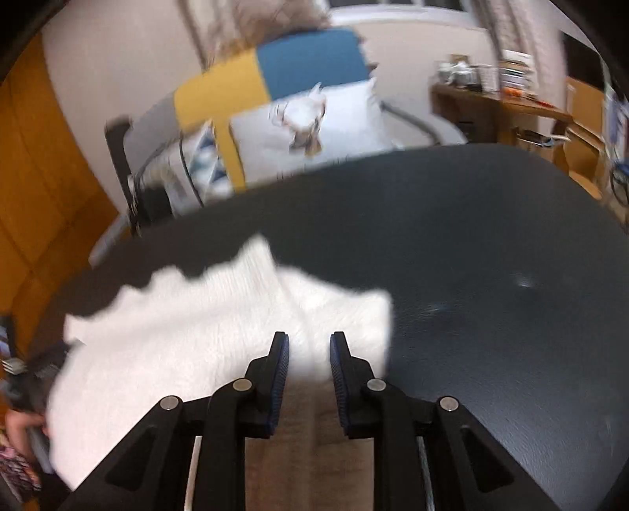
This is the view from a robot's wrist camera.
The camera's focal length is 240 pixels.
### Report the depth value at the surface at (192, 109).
70.3 cm.

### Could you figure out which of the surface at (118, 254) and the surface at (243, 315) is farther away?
The surface at (118, 254).

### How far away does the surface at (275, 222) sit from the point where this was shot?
27.6 cm.

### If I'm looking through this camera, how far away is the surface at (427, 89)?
81.4 cm.

